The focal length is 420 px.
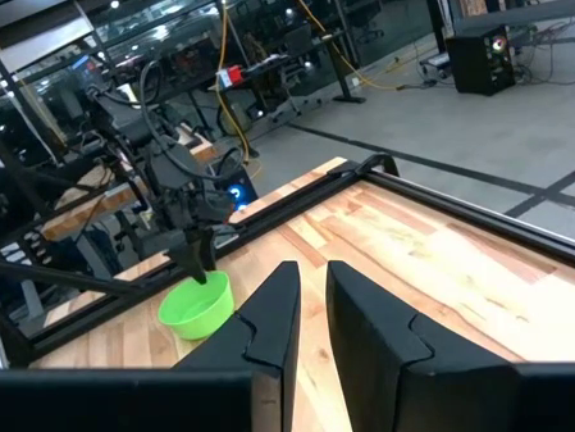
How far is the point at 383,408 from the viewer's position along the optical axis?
7.0 cm

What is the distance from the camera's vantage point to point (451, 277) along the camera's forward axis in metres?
0.520

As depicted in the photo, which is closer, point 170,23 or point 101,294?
point 101,294

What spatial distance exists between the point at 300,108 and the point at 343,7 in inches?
46.82

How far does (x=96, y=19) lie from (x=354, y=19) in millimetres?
2709

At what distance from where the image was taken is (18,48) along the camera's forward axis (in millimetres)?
3923

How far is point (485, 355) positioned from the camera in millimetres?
61

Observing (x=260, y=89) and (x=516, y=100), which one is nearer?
(x=516, y=100)

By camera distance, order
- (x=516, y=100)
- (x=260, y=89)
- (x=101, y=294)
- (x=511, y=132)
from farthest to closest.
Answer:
(x=260, y=89) > (x=516, y=100) > (x=511, y=132) > (x=101, y=294)

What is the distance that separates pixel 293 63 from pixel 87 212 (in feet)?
11.593

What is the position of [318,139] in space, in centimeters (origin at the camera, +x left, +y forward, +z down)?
(-29.5, 403.9, -74.3)

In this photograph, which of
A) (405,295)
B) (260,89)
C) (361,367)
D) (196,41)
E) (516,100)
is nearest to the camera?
(361,367)

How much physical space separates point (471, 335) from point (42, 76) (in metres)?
4.108

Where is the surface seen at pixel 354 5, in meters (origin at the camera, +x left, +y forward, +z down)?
(-0.742, 4.626, -2.341)

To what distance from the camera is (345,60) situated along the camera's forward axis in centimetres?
471.6

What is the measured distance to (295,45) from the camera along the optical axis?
4184mm

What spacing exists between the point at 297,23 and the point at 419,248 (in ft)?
14.099

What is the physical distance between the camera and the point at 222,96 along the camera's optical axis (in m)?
3.973

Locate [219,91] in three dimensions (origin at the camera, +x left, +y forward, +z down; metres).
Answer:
(0.626, 3.834, -1.147)

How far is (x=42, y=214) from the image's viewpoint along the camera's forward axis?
172.1 cm

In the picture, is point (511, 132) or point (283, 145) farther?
point (283, 145)

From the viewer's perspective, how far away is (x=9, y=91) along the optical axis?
347.2 cm

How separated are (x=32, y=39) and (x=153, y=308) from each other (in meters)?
4.320
